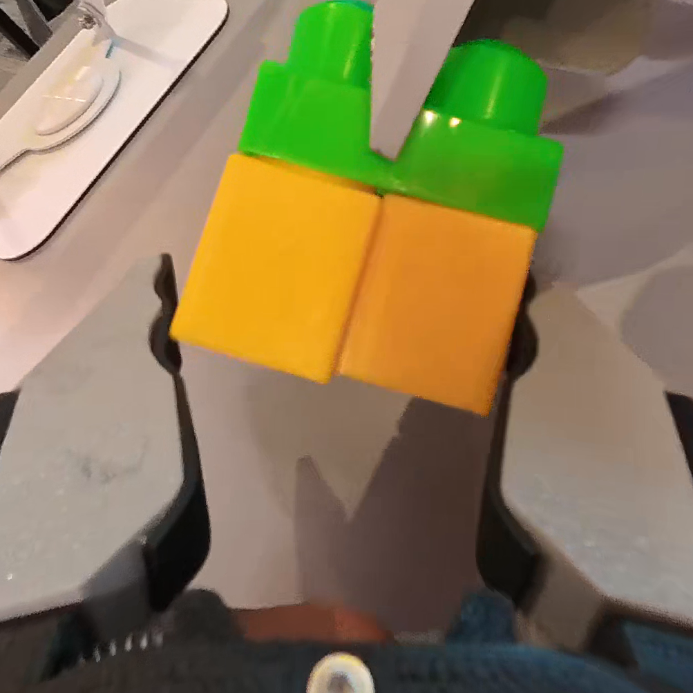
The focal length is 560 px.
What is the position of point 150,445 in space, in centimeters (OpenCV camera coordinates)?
(-2.8, 1.3, 8.0)

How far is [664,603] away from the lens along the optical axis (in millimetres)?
63

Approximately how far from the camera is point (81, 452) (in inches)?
3.12

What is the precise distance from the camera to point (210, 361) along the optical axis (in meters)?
0.232

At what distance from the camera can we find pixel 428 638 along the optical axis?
0.518 feet

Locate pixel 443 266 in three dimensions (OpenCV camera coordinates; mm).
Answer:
(19, -17, 108)

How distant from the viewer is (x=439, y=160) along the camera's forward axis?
10.5cm

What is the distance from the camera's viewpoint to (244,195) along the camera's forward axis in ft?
0.348

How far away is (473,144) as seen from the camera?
0.344 feet

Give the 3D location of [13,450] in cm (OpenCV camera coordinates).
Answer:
(-4.7, 1.4, 7.9)

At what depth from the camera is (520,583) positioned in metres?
0.074

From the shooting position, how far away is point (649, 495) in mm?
74
